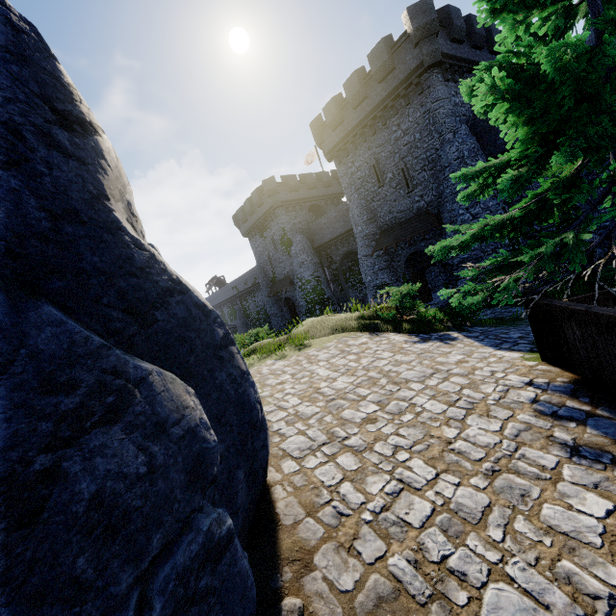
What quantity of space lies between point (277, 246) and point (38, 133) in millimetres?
36259

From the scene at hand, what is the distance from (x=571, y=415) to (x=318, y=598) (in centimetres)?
392

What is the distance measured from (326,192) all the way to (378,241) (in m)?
16.7

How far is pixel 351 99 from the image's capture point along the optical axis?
2173cm

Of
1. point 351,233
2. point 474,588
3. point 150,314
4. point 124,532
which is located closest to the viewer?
point 124,532

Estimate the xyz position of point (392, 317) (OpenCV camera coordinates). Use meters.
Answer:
(2.77, 0.30, 10.14)

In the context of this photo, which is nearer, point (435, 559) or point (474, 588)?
point (474, 588)

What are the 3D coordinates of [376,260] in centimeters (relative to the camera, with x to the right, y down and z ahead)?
(556, -385, 2489)

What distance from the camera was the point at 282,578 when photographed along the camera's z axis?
8.91 ft

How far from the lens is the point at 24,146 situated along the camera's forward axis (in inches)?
60.6

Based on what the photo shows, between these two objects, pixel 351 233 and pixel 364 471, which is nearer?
pixel 364 471

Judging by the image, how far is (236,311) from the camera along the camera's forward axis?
63.4 m

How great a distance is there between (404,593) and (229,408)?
2104mm

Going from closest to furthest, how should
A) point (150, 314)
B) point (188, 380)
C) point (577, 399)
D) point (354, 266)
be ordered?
point (150, 314), point (188, 380), point (577, 399), point (354, 266)

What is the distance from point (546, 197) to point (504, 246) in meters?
13.8

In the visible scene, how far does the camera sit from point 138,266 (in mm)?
2070

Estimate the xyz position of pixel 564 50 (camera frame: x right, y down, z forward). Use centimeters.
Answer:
(289, -290, 347)

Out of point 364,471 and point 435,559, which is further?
point 364,471

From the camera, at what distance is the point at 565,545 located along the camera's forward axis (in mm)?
2672

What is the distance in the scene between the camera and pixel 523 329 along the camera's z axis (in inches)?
362

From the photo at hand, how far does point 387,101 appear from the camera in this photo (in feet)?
66.5

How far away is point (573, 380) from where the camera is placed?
4844 millimetres

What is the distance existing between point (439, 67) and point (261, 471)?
921 inches
